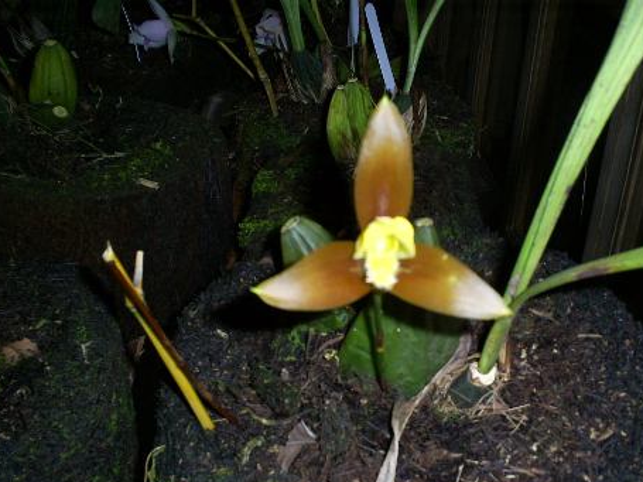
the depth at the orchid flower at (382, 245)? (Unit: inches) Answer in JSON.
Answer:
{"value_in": 14.1}
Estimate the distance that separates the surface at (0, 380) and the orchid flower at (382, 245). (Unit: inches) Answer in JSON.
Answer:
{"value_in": 10.6}
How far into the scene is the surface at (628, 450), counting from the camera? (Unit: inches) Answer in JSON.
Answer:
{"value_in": 16.6}
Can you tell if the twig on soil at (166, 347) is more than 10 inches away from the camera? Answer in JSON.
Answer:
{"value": true}
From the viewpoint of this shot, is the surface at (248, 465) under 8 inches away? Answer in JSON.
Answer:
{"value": false}
